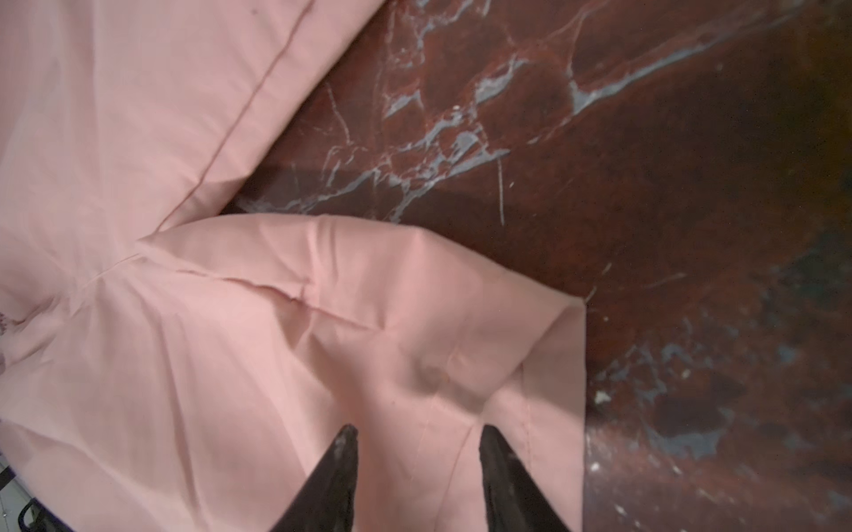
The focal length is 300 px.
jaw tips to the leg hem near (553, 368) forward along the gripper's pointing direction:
1.6 centimetres.
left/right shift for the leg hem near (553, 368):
Right: 4.9 centimetres.
